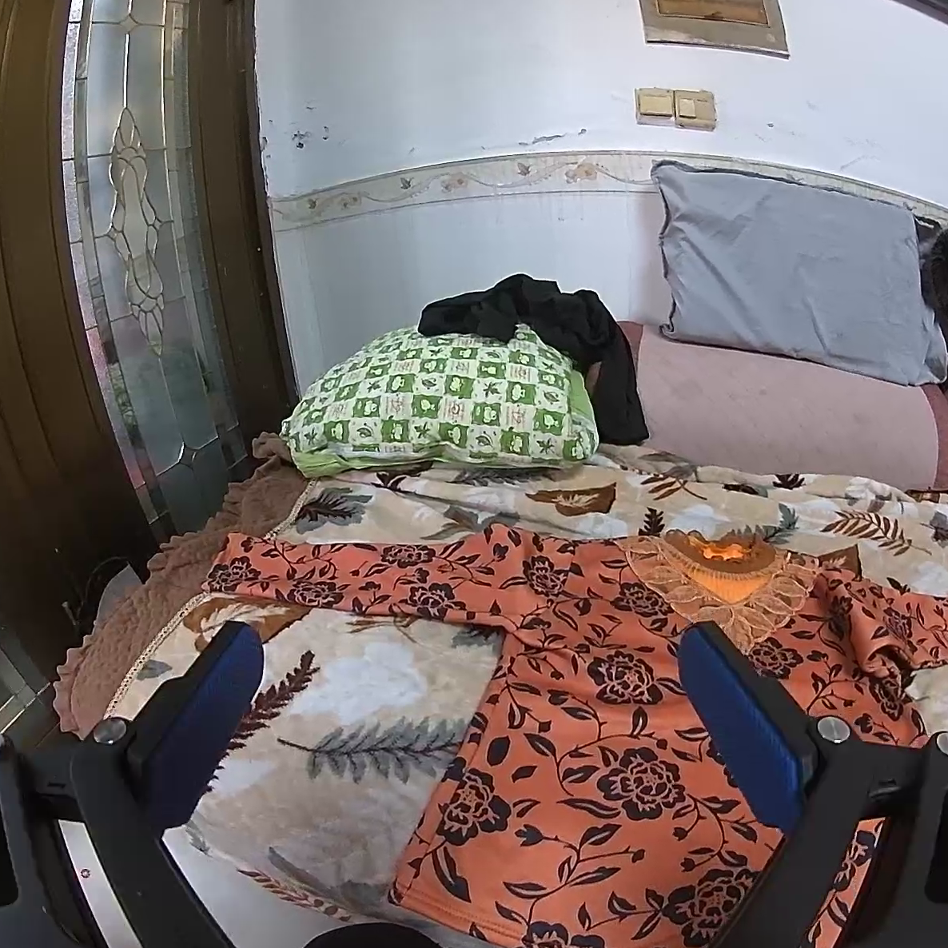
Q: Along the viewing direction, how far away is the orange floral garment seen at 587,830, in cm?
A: 30.5 centimeters
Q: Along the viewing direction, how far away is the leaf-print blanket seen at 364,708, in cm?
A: 43.2 centimeters
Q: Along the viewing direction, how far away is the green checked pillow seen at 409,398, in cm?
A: 76.2 centimeters
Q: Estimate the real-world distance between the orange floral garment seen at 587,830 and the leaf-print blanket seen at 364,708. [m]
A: 0.237 meters
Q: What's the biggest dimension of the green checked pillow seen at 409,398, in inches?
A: 20.0 inches
